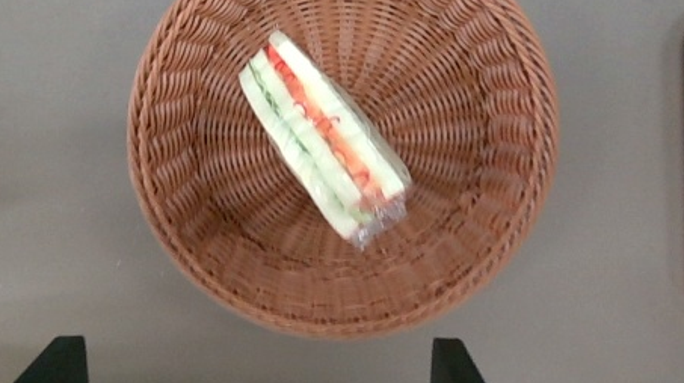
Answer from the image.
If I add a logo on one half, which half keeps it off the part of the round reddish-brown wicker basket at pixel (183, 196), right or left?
right
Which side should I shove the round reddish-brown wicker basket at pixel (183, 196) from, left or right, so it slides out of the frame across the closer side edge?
right
